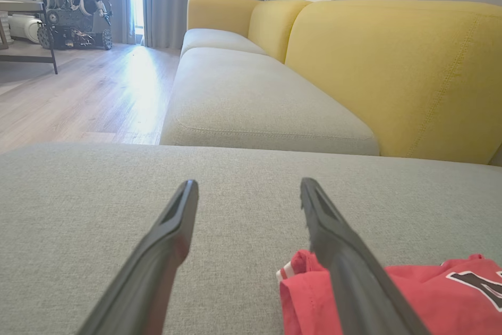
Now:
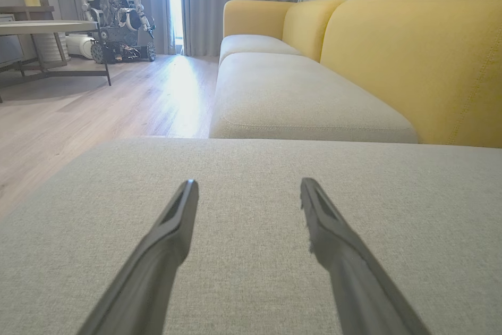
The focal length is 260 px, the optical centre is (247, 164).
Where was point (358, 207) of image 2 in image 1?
hidden
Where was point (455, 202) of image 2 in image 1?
[427, 231]
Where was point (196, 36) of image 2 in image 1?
[158, 27]
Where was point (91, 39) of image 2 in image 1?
[38, 21]
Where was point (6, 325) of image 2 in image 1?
out of view
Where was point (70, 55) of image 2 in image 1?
[13, 38]
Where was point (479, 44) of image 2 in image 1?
[443, 56]
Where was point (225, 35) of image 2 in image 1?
[188, 28]
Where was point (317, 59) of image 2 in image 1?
[282, 60]
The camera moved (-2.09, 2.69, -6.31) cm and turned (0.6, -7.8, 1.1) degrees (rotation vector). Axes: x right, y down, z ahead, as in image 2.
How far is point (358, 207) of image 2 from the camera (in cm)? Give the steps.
Same point in image 1: hidden, so can't triangulate
Depth by eye ≈ 30.8 cm
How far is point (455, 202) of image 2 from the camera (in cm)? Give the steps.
Same point in image 1: (427, 231)
Lens distortion: too large to triangulate
Depth by eye ≈ 32.1 cm
